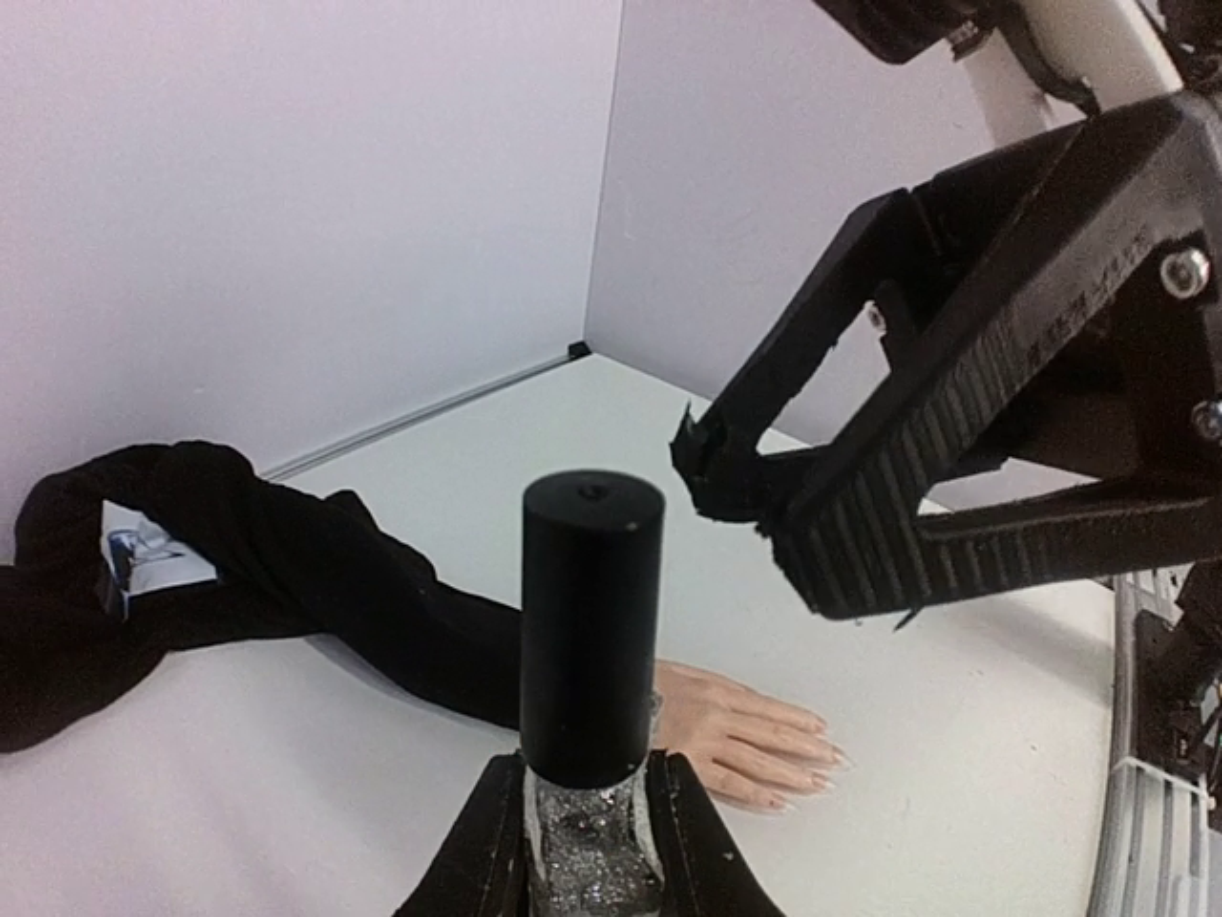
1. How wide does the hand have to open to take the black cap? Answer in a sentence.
The true width of the black cap is 15 mm.
